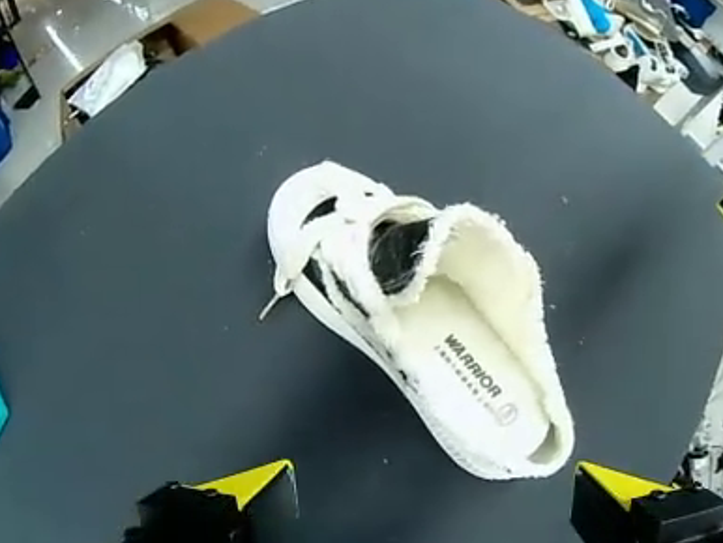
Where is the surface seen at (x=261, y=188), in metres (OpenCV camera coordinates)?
(-0.084, -0.070, 0.319)

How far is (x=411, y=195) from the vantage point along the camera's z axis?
0.324 meters

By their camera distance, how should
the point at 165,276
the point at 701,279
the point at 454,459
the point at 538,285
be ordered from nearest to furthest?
1. the point at 538,285
2. the point at 454,459
3. the point at 165,276
4. the point at 701,279

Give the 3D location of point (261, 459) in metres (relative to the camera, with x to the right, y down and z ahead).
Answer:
(-0.070, 0.119, 0.234)

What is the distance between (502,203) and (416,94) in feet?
0.497

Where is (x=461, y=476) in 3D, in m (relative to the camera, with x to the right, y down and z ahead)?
(0.064, 0.137, 0.234)

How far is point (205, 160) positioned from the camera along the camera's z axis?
1.087ft

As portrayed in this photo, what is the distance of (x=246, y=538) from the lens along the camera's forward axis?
71mm

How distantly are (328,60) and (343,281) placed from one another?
30.7cm

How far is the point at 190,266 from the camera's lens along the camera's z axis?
28.7 cm

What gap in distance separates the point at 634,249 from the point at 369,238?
282 millimetres

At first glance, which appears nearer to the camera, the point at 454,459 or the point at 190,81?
the point at 454,459

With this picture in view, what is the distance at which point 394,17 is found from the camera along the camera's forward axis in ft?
1.493

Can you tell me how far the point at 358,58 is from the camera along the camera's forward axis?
0.404 m

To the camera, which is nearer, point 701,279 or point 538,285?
point 538,285

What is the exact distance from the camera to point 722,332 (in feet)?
0.960

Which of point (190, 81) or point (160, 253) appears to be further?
point (190, 81)

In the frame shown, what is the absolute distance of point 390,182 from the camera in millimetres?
328

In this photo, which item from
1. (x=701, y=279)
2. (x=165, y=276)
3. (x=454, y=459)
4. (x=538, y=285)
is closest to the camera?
(x=538, y=285)

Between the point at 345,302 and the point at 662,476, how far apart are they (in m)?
0.302

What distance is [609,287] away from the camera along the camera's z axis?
30.2cm

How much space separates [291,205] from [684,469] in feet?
4.857

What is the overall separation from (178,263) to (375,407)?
186 mm
